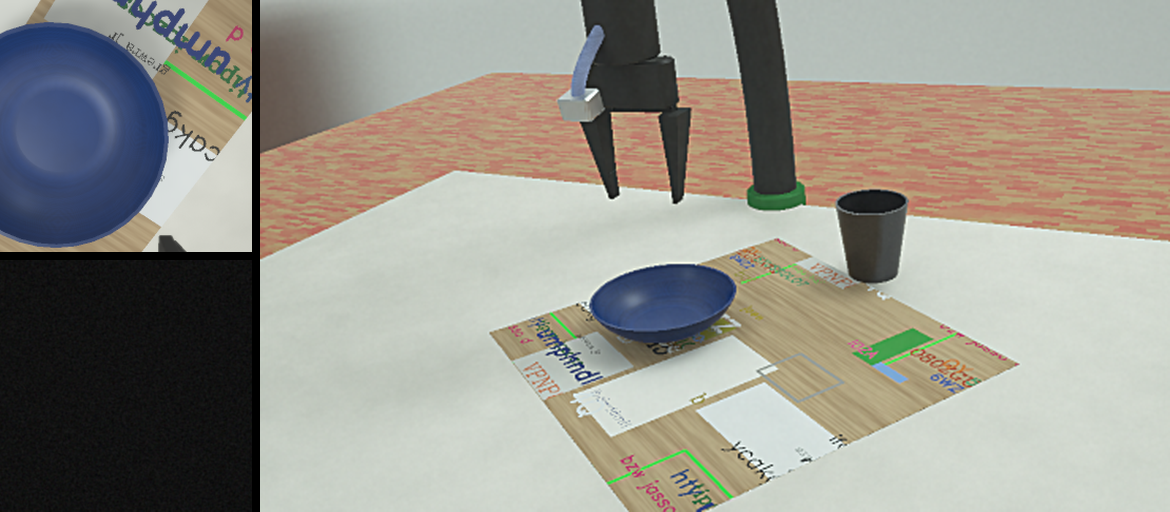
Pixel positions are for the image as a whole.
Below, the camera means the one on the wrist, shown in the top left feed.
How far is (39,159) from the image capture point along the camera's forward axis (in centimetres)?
26.1

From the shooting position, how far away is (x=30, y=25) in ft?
0.678

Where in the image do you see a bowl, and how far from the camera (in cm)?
(53,135), 25.8 cm

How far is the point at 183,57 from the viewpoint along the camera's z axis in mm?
262

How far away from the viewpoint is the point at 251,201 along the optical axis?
0.962ft

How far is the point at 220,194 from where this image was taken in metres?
0.289

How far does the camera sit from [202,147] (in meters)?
0.278

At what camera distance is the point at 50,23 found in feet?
0.682

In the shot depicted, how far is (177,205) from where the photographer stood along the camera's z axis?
286mm
